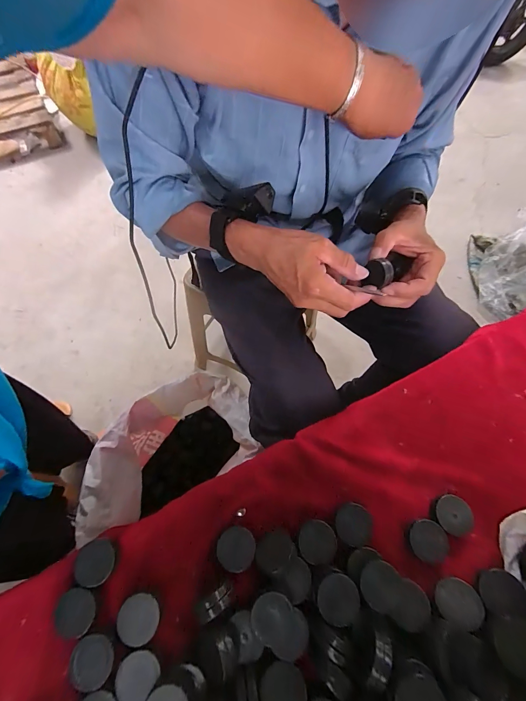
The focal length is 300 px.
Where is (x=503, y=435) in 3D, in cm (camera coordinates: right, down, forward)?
(25.1, 8.8, 31.6)

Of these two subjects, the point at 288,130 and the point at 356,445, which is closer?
the point at 356,445

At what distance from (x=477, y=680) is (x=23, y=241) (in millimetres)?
1836

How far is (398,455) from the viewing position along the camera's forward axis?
0.999ft

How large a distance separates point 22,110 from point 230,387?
1980mm

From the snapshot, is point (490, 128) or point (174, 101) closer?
point (174, 101)

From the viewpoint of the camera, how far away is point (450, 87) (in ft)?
1.228

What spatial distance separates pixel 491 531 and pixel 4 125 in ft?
7.672

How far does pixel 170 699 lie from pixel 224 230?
41.7cm

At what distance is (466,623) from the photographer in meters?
0.229

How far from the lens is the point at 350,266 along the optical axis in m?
0.338

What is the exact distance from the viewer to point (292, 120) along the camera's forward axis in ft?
1.143

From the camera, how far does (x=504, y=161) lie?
1563 millimetres

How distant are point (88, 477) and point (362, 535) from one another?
49.7 centimetres

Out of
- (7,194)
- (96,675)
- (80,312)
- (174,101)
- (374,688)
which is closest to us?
(374,688)

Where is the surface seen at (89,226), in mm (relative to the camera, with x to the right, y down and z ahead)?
(-813, -583, 1418)

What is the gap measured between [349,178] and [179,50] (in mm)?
303

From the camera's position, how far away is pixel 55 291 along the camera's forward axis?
1.276 metres

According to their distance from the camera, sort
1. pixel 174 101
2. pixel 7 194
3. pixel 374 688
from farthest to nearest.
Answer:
pixel 7 194, pixel 174 101, pixel 374 688

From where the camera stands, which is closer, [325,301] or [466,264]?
[325,301]

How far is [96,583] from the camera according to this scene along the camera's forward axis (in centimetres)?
24.8

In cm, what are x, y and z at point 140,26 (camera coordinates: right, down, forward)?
(-7.6, -20.1, 18.8)

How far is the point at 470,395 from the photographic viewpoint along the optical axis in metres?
0.334
